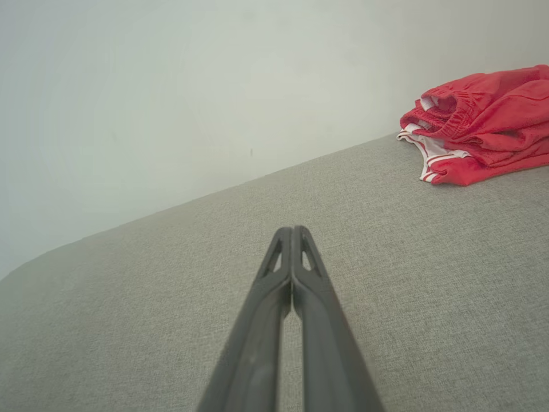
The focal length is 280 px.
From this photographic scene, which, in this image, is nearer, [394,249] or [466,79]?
[394,249]

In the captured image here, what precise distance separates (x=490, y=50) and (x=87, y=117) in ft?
2.723

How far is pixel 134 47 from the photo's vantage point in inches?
22.60

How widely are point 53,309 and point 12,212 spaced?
1.955 feet

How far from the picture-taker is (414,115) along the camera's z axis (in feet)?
1.153

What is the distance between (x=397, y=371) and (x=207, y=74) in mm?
593

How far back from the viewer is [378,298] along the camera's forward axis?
0.197 meters

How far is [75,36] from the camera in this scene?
0.574 meters

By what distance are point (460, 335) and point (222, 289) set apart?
19.8cm

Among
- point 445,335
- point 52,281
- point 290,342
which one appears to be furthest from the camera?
point 52,281

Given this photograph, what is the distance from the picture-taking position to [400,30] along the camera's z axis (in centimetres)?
51.8

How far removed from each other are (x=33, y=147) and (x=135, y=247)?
1.584ft

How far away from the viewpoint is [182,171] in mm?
682

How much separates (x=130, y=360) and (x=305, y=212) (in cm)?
21.9

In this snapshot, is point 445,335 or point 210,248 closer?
point 445,335

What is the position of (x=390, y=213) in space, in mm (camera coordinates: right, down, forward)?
(115, 7, 269)

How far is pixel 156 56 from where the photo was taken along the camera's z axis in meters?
0.578

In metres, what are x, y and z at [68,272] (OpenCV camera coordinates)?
(-0.299, 0.098, 0.427)

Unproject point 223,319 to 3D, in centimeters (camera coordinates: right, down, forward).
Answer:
(-4.3, 9.6, 23.6)

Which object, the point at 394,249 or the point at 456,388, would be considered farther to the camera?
the point at 394,249

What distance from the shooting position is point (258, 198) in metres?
0.406

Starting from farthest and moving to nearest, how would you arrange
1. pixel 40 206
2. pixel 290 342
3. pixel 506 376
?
pixel 40 206
pixel 290 342
pixel 506 376

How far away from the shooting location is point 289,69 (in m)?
0.566
